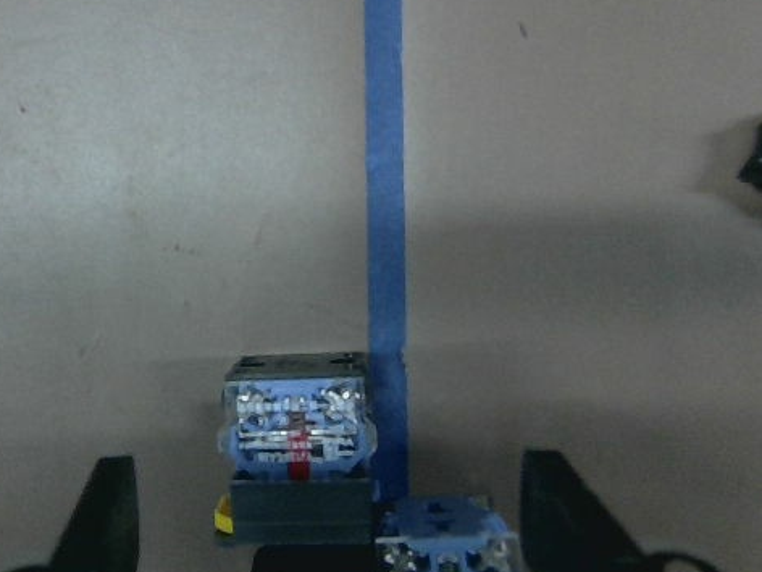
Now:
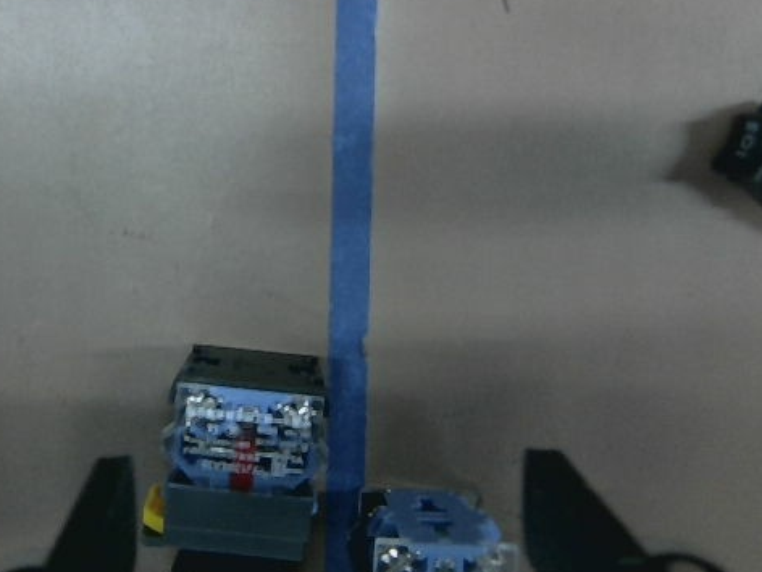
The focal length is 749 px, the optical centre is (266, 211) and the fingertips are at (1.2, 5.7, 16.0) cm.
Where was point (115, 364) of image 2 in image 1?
[169, 373]
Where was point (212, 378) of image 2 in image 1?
[257, 375]
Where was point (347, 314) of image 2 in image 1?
[386, 324]
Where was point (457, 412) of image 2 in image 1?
[495, 424]
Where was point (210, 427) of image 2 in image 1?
[261, 421]
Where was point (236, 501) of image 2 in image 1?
[296, 490]
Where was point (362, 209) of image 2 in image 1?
[396, 223]
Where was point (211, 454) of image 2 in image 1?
[266, 447]
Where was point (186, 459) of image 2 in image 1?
[244, 455]
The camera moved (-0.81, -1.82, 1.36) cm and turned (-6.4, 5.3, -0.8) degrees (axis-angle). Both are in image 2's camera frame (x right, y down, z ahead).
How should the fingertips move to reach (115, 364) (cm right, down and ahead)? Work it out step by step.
Same point in image 1: (169, 373)
Lens distortion: small
Corrected for the turn = (169, 373) rotated by (6.4, -5.3, 0.8) degrees = (98, 287)
Parallax in y = 287 − 364 = -77 px
Pixels from centre = 287 − 211 = 76 px
Depth = (focal length × move down − pixels from centre × move ahead) ÷ parallax = (749 × (-1.82) − 76 × 1.36) ÷ (-77) = (-1363.18 − 103.36) ÷ (-77) = -1466.54 ÷ (-77) = 19.0 cm
Right of the camera = (x − centre x) × depth ÷ focal length = (115 − 266) × 19.0 ÷ 749 = -3.8 cm
Down from the camera = (y − centre y) × depth ÷ focal length = (364 − 211) × 19.0 ÷ 749 = 3.9 cm
From the fingertips = (right, down, depth) − fingertips = (-3.8, 3.9, 19.0) − (1.2, 5.7, 16.0) = (-5.0, -1.8, 3.0) cm
Is that point where the fingertips would close? no
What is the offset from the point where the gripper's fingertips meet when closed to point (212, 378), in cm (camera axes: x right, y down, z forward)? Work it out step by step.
Same point in image 1: (257, 375)
Lens distortion: small
Corrected for the turn = (257, 375) rotated by (6.4, -5.3, 0.8) degrees = (186, 289)
Parallax in y = 289 − 378 = -89 px
Pixels from centre = 289 − 211 = 78 px
Depth = (focal length × move down − pixels from centre × move ahead) ÷ parallax = (749 × (-1.82) − 78 × 1.36) ÷ (-89) = (-1363.18 − 106.08) ÷ (-89) = -1469.26 ÷ (-89) = 16.5 cm
Right of the camera = (x − centre x) × depth ÷ focal length = (212 − 266) × 16.5 ÷ 749 = -1.2 cm
Down from the camera = (y − centre y) × depth ÷ focal length = (378 − 211) × 16.5 ÷ 749 = 3.7 cm
From the fingertips = (right, down, depth) − fingertips = (-1.2, 3.7, 16.5) − (1.2, 5.7, 16.0) = (-2.4, -2.0, 0.5) cm
Is that point where the fingertips would close? no
